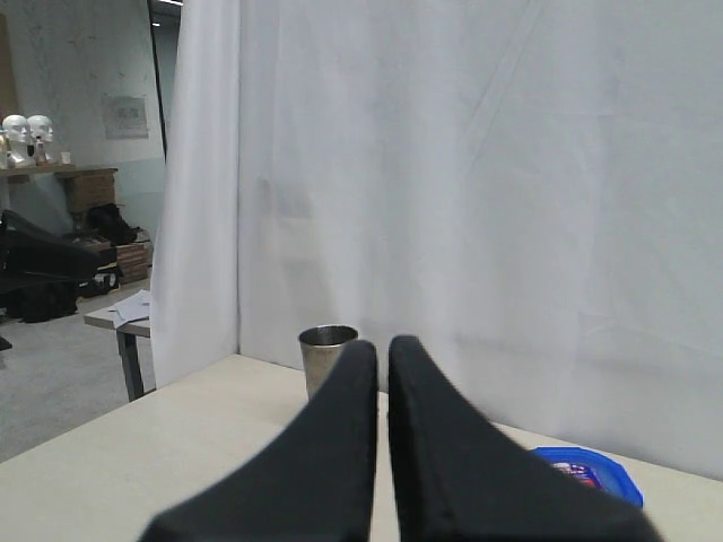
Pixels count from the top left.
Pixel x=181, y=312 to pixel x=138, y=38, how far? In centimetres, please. Around 376.1 centimetres.
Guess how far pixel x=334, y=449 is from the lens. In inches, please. Around 2.8 inches.
